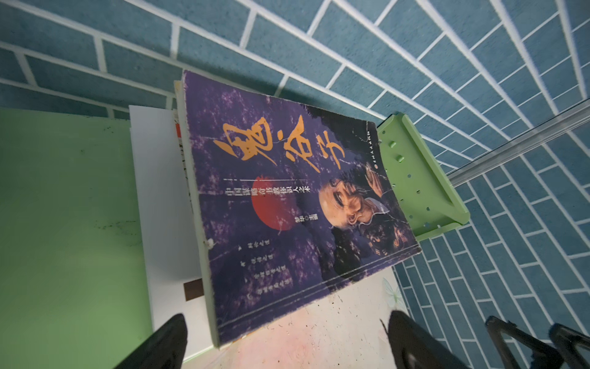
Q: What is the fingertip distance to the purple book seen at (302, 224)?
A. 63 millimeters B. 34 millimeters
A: A.
